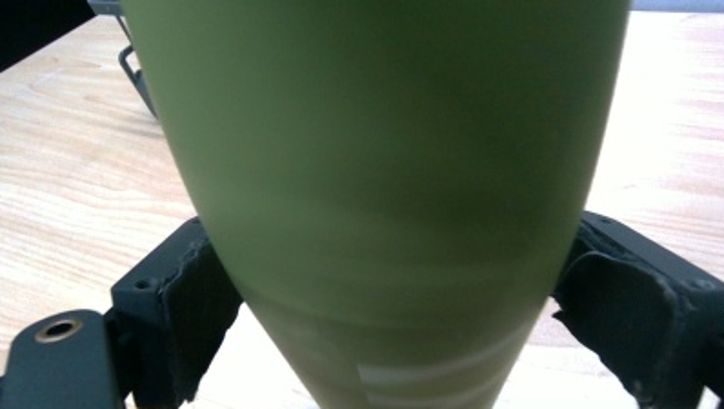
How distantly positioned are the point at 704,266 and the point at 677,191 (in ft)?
0.175

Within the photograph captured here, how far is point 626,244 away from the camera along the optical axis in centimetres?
7.5

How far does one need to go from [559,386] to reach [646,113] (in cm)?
21.9

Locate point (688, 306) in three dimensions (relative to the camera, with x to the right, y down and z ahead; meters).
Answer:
(0.052, 0.016, 0.062)

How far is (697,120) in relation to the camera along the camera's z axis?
10.82 inches

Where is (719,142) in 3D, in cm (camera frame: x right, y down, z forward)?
(23.7, -4.1, 25.9)

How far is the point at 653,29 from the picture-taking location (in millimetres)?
356

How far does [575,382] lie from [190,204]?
0.845 ft

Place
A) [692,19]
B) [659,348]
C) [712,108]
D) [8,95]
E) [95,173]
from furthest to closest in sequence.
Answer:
[8,95]
[692,19]
[95,173]
[712,108]
[659,348]

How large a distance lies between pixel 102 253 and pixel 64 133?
17.6cm

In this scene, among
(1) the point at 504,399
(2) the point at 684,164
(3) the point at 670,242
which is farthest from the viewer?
(2) the point at 684,164

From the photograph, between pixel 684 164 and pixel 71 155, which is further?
pixel 71 155

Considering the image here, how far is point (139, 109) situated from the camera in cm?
37.6

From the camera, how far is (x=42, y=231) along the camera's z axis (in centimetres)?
28.5

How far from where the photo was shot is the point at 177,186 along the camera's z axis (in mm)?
298

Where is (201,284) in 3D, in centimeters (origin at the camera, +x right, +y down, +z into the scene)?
(-3.1, 1.5, 7.5)

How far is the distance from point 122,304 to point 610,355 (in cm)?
8.9

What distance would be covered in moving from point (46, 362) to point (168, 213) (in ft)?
0.800

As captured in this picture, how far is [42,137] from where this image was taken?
368 mm

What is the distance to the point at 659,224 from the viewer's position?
225 millimetres

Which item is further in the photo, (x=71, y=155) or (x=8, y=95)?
(x=8, y=95)

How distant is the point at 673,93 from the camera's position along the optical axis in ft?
0.970

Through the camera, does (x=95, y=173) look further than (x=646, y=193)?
Yes
